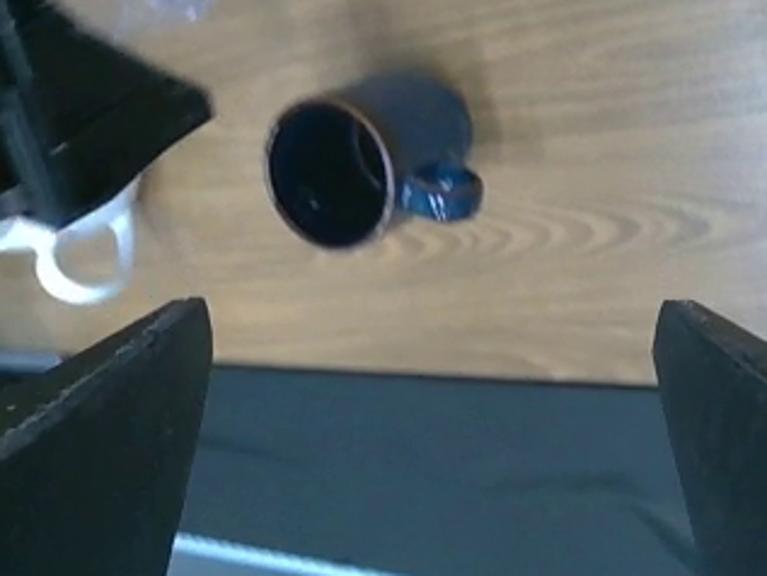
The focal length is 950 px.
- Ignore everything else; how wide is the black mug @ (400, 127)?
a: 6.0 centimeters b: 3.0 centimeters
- a
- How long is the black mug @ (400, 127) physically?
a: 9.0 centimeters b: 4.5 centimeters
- a
